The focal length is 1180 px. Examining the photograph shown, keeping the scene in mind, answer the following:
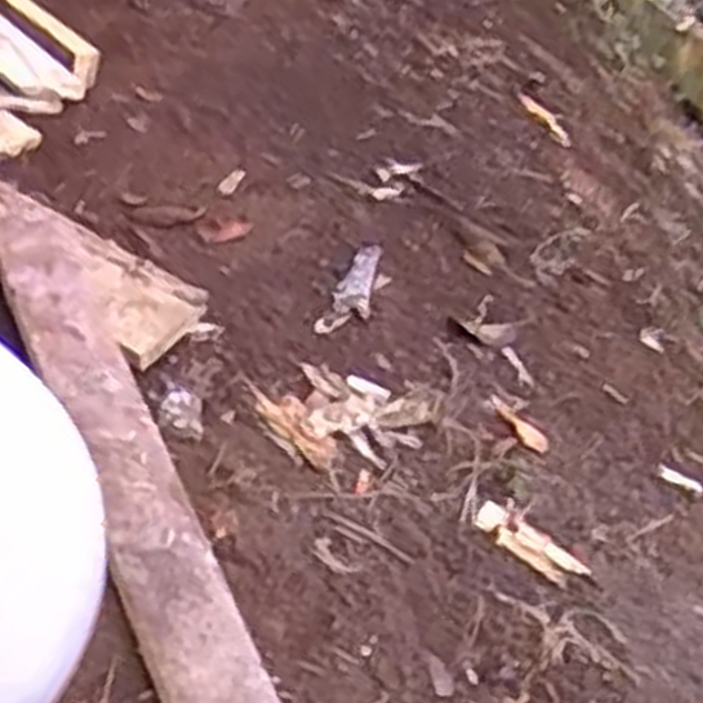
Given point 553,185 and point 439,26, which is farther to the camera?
point 439,26

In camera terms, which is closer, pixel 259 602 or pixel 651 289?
pixel 259 602

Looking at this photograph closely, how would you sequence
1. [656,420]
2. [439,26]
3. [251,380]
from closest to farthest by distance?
[251,380], [656,420], [439,26]

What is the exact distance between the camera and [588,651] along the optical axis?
850mm

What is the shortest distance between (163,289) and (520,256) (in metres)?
0.474

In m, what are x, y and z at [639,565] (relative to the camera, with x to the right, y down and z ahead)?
(0.235, 0.174, 0.970)

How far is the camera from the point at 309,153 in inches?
52.14

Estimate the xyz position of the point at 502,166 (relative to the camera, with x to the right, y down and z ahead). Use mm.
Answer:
(190, -233, 1495)

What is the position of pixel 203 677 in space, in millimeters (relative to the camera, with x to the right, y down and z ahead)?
(-85, 188, 682)

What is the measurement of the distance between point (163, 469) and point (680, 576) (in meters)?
0.479

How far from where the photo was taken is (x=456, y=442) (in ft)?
3.126

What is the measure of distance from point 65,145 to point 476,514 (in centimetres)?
58.9

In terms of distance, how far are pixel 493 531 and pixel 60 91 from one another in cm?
68.1

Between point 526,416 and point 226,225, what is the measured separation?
0.331 metres

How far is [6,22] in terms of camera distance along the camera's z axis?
1.313 metres

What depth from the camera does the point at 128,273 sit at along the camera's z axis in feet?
3.145

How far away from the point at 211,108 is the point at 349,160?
167mm

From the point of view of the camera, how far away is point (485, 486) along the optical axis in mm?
936

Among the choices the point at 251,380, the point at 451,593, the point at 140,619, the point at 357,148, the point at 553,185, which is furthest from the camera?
the point at 553,185

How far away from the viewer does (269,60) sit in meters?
1.476

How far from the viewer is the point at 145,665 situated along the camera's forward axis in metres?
0.692

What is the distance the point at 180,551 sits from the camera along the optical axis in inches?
29.40

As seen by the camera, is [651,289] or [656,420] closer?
[656,420]
